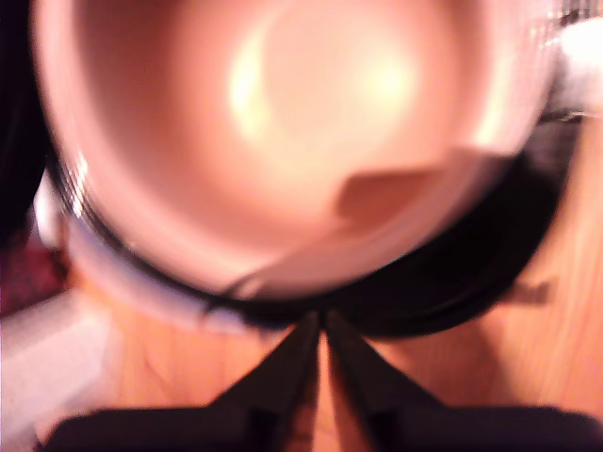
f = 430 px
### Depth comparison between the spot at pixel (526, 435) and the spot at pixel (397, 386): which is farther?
spot at pixel (397, 386)

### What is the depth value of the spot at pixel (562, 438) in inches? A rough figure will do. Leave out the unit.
2

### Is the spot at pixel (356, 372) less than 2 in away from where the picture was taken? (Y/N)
N

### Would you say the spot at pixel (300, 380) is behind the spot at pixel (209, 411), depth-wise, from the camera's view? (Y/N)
Y

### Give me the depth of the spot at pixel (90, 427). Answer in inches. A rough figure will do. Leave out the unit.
2

